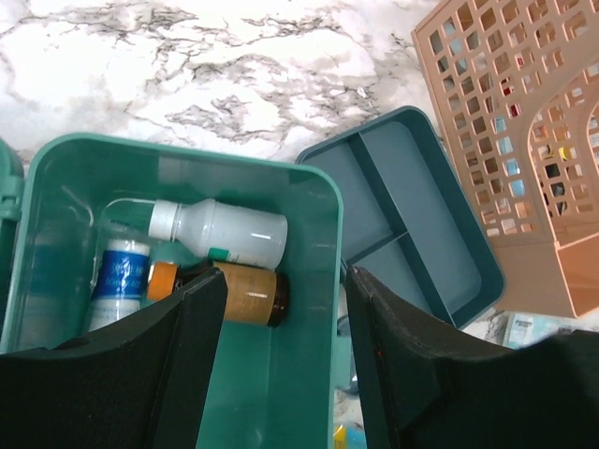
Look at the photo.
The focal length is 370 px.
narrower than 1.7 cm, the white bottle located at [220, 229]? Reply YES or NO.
NO
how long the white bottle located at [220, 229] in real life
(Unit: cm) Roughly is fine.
10 cm
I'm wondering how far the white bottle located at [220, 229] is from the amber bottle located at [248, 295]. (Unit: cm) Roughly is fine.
5 cm
